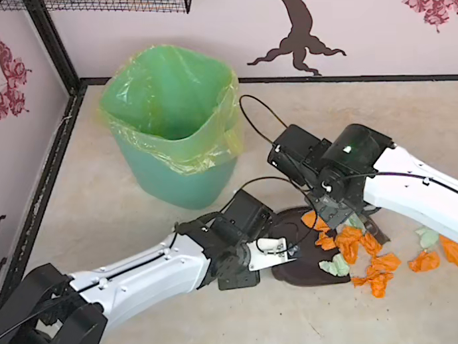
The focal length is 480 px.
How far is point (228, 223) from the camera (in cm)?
70.0
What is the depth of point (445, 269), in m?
0.916
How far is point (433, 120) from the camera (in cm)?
116.9
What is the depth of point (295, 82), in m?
1.244
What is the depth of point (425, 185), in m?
0.520
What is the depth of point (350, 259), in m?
0.918
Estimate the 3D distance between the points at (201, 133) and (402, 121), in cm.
55.4
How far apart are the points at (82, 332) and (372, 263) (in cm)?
59.8
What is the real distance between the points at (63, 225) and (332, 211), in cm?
58.1
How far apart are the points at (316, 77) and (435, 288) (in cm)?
59.4
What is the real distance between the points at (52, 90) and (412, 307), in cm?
95.7
